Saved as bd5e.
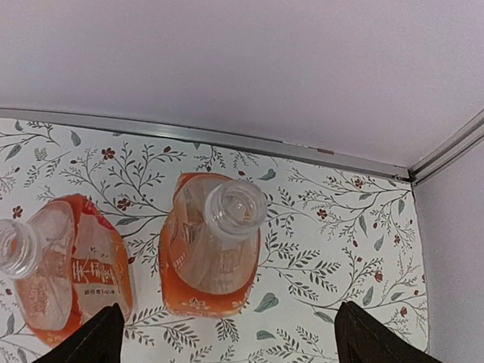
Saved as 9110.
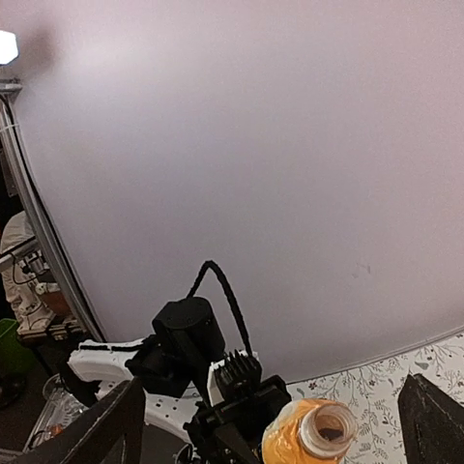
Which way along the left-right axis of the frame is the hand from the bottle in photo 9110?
Left
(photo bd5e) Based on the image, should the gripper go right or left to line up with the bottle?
Left
